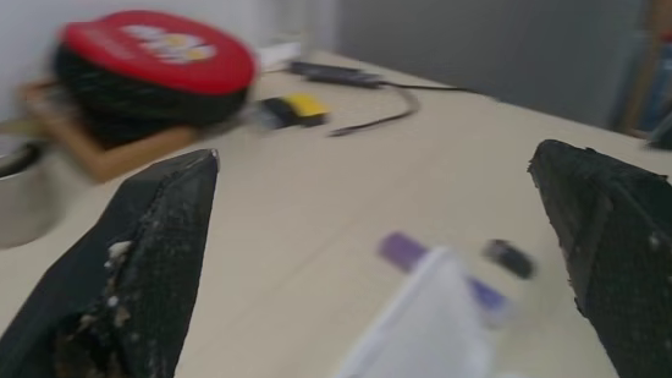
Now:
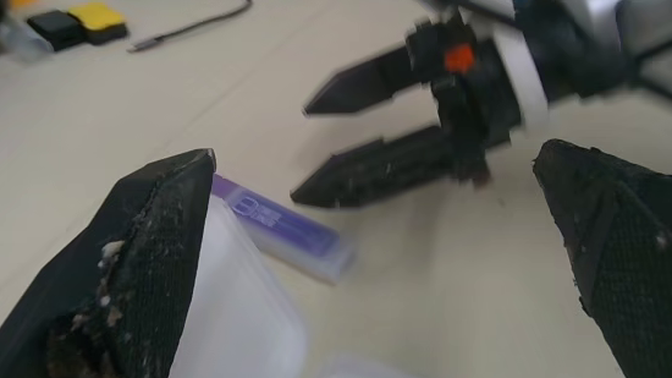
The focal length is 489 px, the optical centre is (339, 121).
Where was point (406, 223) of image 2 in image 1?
[554, 298]
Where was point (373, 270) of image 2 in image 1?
[530, 326]
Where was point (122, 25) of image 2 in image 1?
[324, 114]
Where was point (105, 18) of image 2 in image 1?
[314, 108]
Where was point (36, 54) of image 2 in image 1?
[263, 129]
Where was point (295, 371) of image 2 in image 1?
out of view
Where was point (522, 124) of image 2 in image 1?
hidden
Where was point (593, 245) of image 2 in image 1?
on the gripper
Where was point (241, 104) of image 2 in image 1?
[419, 190]
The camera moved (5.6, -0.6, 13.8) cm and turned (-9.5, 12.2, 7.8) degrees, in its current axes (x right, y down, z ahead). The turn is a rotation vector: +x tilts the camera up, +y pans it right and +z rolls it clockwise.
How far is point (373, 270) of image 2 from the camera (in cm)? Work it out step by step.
In image 1: (530, 326)
Lens distortion: small
Without the rotation = (530, 326) rotated by (9.5, -12.2, -7.8) degrees = (429, 209)
Parallax in y = 209 - 270 = -61 px
Pixels from centre = 209 - 121 = 88 px
Depth = (focal length * move down - pixels from centre * move ahead) / parallax = (489 * (-0.6) - 88 * 13.8) / (-61) = (-293.4 - 1214.4) / (-61) = -1507.8 / (-61) = 24.7 cm
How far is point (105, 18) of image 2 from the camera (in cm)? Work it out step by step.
In image 1: (314, 108)
Lens distortion: small
Without the rotation = (314, 108) rotated by (9.5, -12.2, -7.8) degrees = (198, 35)
Parallax in x = 198 - 105 = 93 px
Pixels from centre = 198 - 339 = -141 px
Depth = (focal length * move right - pixels from centre * move ahead) / parallax = (489 * 5.6 - (-141) * 13.8) / 93 = (2738.4 - (-1945.8)) / 93 = 4684.2 / 93 = 50.4 cm
